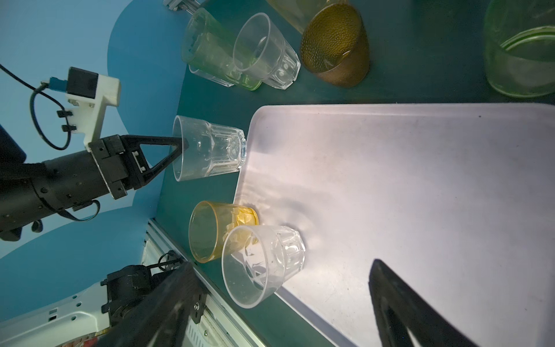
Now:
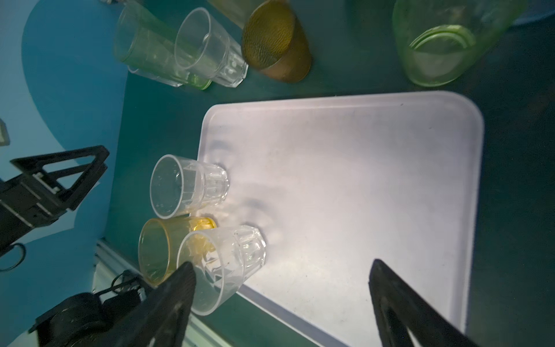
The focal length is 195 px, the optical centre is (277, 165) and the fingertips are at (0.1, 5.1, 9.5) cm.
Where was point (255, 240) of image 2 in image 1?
[295, 242]
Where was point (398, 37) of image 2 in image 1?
[490, 39]
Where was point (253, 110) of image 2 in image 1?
[302, 113]
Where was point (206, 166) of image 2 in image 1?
[251, 164]
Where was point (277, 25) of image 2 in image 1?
[336, 28]
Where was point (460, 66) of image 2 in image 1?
out of view
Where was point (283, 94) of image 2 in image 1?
[335, 98]
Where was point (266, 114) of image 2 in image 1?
[316, 117]
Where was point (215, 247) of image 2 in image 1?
[257, 242]
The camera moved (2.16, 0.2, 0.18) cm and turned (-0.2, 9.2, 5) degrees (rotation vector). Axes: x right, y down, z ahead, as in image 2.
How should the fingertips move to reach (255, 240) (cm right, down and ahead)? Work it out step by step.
In image 1: (295, 242)
Lens distortion: small
Without the rotation = (295, 242) rotated by (0.2, -9.2, -5) degrees = (270, 240)
Disparity in x = 270 - 255 = 15 px
Pixels from centre = 270 - 277 = -7 px
Depth = (focal length × move right - pixels from centre × move ahead) / disparity = (195 × 2.16 - (-7) × 0.18) / 15 = (421.2 - (-1.26)) / 15 = 422.46 / 15 = 28.2 cm
Right of the camera ≈ -3.1 cm
Down from the camera ≈ 10.1 cm
Offset = (right, down, depth) - fingertips = (-3.1, 10.1, 28.2) - (0.1, 5.1, 9.5) = (-3.2, 5.0, 18.7) cm
Would the fingertips close on that exact spot? no
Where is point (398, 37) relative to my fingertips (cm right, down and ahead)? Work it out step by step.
In image 1: (490, 39)
Lens distortion: small
Without the rotation = (490, 39) rotated by (0.2, -9.2, -5) degrees = (422, 41)
Disparity in x = 422 - 398 = 24 px
Pixels from centre = 422 - 277 = 145 px
Depth = (focal length × move right - pixels from centre × move ahead) / disparity = (195 × 2.16 - 145 × 0.18) / 24 = (421.2 - 26.1) / 24 = 395.1 / 24 = 16.5 cm
Right of the camera ≈ 10.3 cm
Down from the camera ≈ -10.1 cm
Offset = (right, down, depth) - fingertips = (10.3, -10.1, 16.5) - (0.1, 5.1, 9.5) = (10.2, -15.2, 7.0) cm
Would the fingertips close on that exact spot? no
